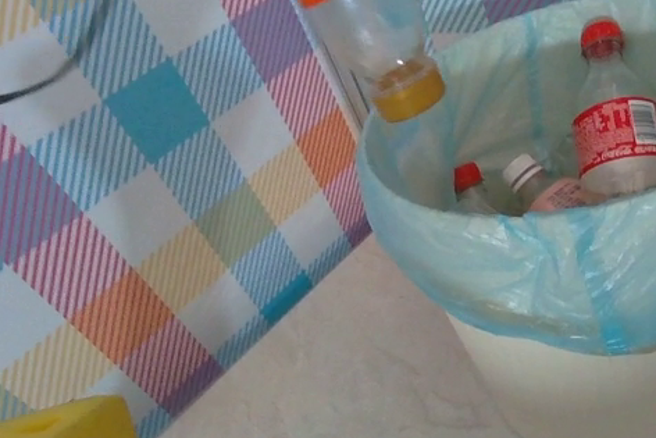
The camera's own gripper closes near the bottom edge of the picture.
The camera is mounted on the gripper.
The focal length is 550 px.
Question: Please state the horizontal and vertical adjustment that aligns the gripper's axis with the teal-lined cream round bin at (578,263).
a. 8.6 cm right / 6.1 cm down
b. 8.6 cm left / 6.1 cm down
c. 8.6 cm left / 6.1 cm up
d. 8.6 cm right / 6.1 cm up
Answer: a

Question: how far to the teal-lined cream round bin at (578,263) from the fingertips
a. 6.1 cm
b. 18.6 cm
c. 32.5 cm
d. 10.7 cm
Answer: b

